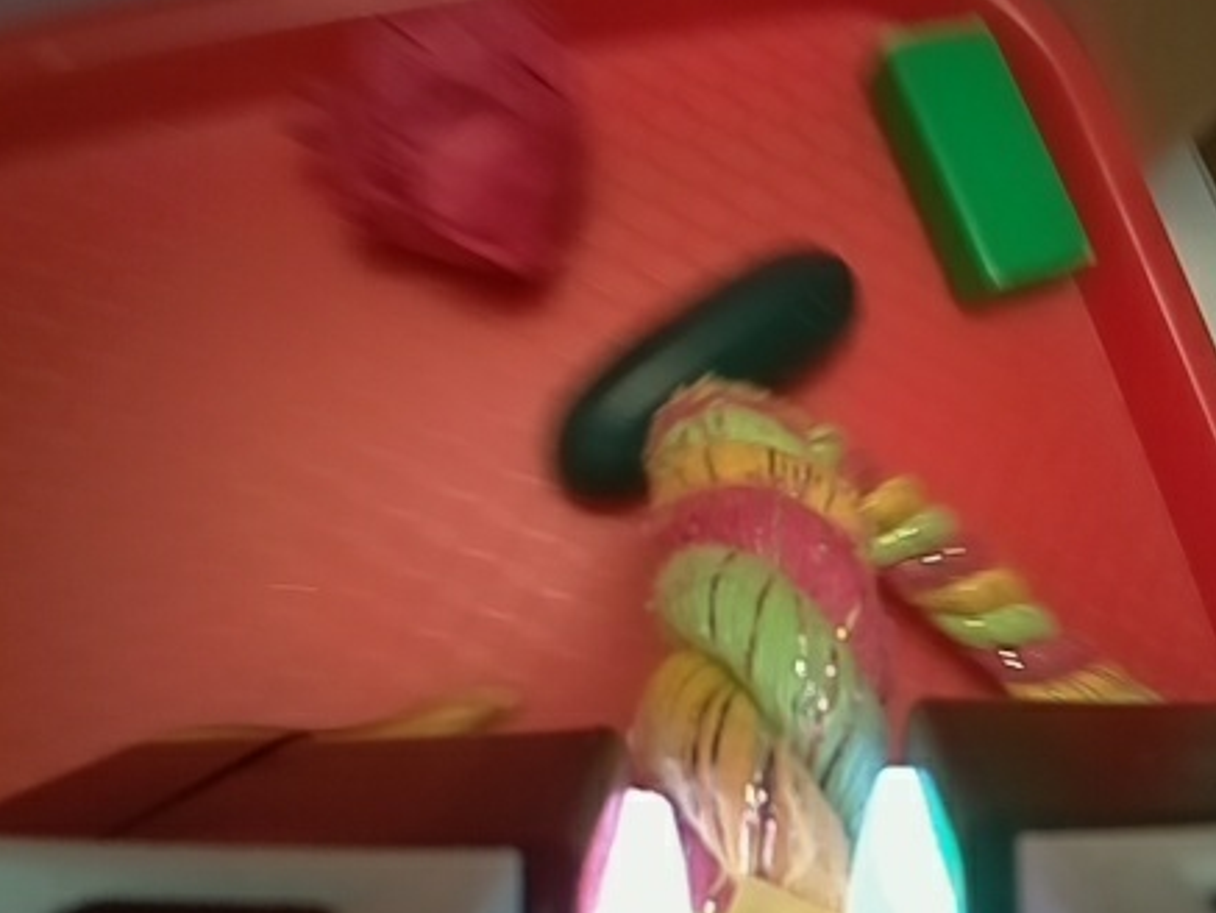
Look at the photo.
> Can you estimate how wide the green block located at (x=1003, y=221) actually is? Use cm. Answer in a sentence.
The width of the green block located at (x=1003, y=221) is 3.1 centimetres.
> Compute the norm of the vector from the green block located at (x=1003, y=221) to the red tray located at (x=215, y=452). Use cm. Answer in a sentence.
The vector from the green block located at (x=1003, y=221) to the red tray located at (x=215, y=452) has a length of 16.4 centimetres.
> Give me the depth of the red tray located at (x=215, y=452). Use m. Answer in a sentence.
The red tray located at (x=215, y=452) sits 0.165 metres from the camera.
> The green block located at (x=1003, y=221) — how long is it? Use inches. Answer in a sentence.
The maximum extent of the green block located at (x=1003, y=221) is roughly 2.5 inches.
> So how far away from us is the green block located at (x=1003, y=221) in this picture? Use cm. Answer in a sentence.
The green block located at (x=1003, y=221) has a depth from the camera of 19.7 centimetres.
